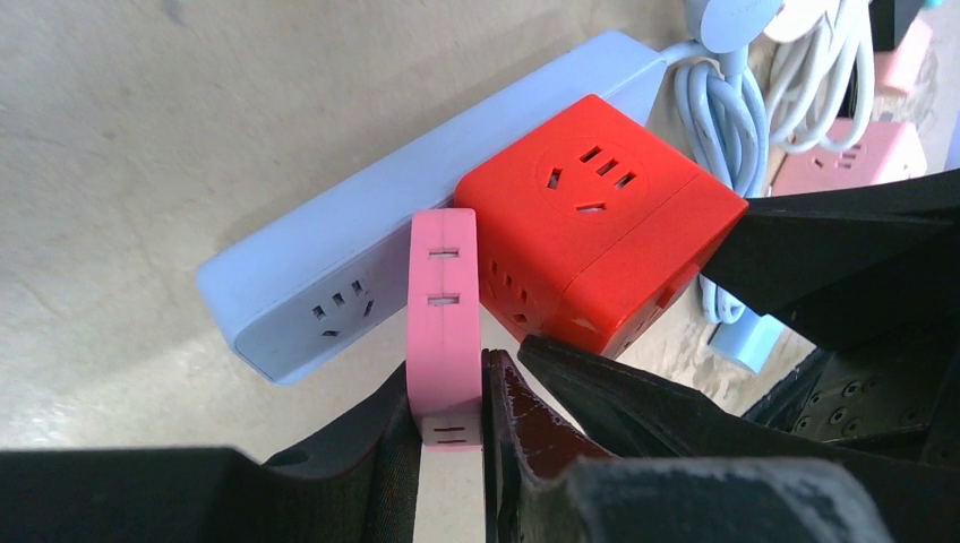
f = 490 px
Q: In the camera's view, should the gripper head right or left to get from the red cube socket to the pale blue power strip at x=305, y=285?
a: right
b: left
A: b
Q: From the camera's viewpoint, on which side of the pink plug adapter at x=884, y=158 is the pale blue power strip not located: right or left?
a: right
b: left
A: a
Q: With x increasing to the right across the image, is the x-coordinate of the red cube socket greater than that of the pink plug adapter?
a: yes
b: no
A: b
Q: Does `assert z(the pink plug adapter) >= z(the pale blue power strip)` pass, with z the distance along the camera's optical axis?
a: no
b: yes
A: b
Q: If the picture were mirrored top-to-bottom, would the pink plug adapter then sit nearer the bottom edge than the pale blue power strip?
a: yes
b: no
A: a
Q: To get the pink plug adapter sharp after focusing on the red cube socket, would the focus have to move closer in?
a: no
b: yes
A: a
